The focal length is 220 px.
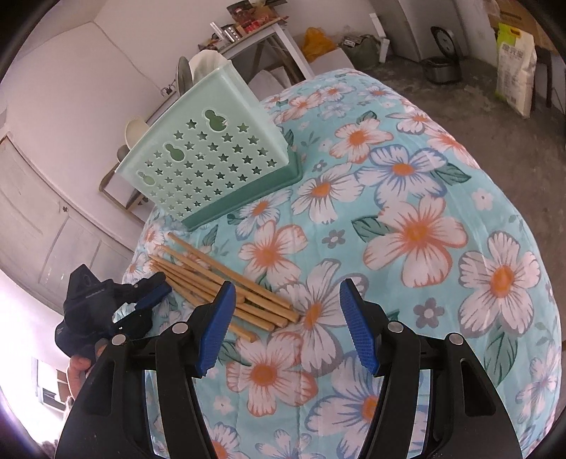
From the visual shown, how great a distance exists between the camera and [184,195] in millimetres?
220

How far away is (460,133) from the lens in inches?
25.92

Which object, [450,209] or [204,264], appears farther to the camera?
[204,264]

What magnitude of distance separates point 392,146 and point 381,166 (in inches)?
1.05

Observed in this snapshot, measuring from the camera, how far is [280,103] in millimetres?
316

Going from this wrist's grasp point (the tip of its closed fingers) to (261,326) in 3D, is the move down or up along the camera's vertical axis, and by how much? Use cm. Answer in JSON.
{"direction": "down", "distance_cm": 2.7}

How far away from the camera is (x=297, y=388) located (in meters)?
0.106

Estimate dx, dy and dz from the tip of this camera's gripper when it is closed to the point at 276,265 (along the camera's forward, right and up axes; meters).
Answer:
(0.037, -0.011, 0.012)

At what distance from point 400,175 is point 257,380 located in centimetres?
18.0

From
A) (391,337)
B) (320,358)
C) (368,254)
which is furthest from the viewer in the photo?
(368,254)

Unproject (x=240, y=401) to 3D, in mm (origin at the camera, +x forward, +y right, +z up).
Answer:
(115, -34, -117)

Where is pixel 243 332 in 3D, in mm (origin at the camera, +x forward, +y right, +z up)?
(144, -33, -71)

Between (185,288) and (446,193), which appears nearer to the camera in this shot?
(446,193)

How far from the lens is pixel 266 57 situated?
57.42 inches

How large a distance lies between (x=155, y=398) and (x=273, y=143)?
0.286 m

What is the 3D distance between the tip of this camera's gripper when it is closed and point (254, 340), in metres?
0.047

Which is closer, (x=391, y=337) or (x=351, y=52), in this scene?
(x=391, y=337)

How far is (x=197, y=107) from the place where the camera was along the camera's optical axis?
0.143 m

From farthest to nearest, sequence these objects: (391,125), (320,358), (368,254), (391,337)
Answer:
(391,125), (368,254), (320,358), (391,337)

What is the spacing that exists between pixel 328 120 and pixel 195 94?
15.8cm

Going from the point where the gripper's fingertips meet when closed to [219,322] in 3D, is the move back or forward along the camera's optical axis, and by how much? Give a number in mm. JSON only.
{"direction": "back", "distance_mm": 41}

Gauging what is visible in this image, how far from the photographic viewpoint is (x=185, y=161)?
185 mm

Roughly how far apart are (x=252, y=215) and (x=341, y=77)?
29.5 cm

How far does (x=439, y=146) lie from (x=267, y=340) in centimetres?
20.3

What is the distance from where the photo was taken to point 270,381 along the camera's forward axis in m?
0.116

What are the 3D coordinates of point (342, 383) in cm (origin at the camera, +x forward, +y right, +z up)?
(9.7, 3.0, -8.3)

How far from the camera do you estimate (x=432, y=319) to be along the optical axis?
3.61 inches
